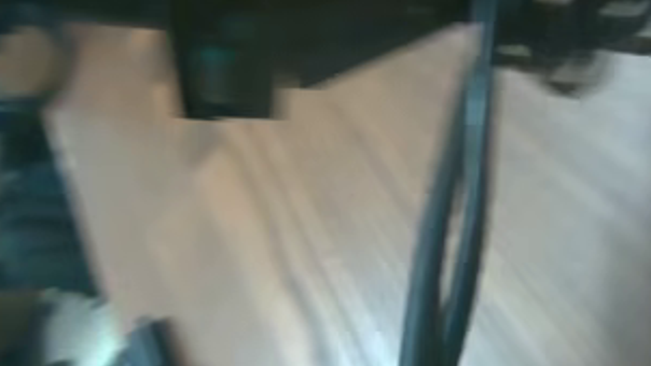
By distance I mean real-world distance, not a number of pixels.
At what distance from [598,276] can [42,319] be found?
252.0 centimetres

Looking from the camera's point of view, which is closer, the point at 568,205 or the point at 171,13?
the point at 171,13

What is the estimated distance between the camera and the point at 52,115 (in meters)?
0.785

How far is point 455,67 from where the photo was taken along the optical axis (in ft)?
1.162

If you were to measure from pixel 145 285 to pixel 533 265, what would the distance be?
0.341 metres

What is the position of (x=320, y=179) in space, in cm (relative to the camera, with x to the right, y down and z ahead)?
(-0.2, -0.1, 41.5)

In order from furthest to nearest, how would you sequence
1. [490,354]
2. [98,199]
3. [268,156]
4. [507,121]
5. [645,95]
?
[98,199], [268,156], [507,121], [490,354], [645,95]

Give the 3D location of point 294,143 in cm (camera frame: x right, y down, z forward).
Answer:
(-1.8, -2.4, 44.2)

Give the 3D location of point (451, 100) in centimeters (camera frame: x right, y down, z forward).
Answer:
(6.4, -4.1, 35.1)

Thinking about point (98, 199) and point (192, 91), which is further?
point (98, 199)

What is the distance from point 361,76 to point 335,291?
0.410 feet

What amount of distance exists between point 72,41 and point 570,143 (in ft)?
2.071

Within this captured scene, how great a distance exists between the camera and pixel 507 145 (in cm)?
31.7

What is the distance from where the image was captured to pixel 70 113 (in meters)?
0.748

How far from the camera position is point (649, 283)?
0.818ft

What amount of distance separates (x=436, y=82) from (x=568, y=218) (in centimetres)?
11.2

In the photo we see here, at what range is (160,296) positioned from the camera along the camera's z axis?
0.519m

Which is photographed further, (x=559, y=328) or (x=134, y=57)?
(x=134, y=57)

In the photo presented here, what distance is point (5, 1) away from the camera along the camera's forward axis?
0.148 m

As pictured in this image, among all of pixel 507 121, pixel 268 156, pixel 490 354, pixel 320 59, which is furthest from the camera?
pixel 268 156

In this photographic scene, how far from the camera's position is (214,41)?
154mm

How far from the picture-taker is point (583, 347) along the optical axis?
10.32 inches

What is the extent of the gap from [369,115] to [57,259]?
1.872m
